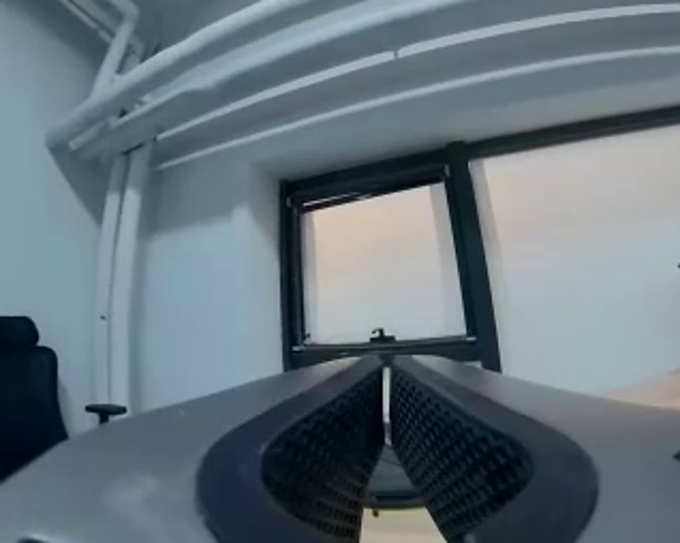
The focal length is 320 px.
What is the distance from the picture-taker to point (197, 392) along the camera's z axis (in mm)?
1431

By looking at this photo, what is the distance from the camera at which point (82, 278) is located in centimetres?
152.7

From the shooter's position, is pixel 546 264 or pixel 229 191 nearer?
pixel 546 264

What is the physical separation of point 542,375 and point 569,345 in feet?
0.533

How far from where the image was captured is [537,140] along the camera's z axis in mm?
1179

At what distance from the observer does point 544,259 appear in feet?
3.873

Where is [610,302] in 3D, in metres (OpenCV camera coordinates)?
(1.069, 0.175, 1.056)

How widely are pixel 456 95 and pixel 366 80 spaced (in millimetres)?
374

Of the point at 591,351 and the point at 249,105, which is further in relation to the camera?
the point at 249,105

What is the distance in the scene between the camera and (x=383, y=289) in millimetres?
1473

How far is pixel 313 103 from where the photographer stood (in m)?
1.288

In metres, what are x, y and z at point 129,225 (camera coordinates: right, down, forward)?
(-1.028, -0.185, 1.440)

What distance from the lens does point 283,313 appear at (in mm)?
1556

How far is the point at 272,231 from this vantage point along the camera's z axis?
1.543 m

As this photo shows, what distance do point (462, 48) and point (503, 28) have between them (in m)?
0.172

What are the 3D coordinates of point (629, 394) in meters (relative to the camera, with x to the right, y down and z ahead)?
(0.798, 0.398, 0.711)

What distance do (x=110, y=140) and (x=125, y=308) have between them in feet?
2.767

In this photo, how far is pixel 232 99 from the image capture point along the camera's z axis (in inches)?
46.15

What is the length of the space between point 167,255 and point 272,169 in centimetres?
69.3

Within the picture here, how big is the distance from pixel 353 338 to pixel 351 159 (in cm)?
84.1

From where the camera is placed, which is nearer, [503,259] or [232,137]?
[503,259]
